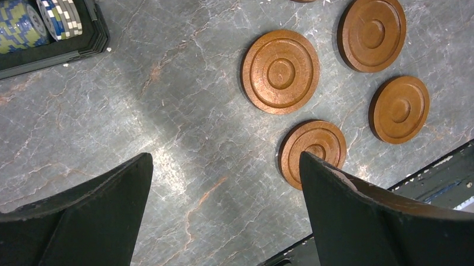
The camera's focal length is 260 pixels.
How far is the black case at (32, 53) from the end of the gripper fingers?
The straight-line distance between the gripper tips and the black case at (32, 53) is 206 mm.
